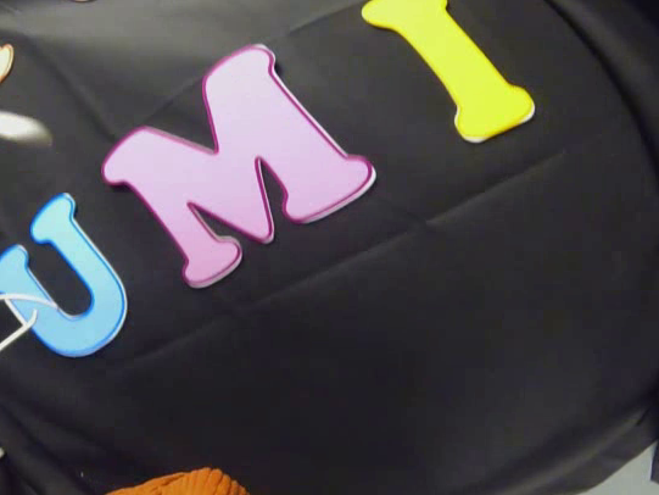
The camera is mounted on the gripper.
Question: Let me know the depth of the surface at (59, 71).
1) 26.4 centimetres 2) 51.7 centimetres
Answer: 2

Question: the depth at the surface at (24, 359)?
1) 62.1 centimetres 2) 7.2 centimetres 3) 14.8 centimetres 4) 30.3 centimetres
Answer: 1

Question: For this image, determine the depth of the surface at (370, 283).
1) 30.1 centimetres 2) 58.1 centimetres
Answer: 2

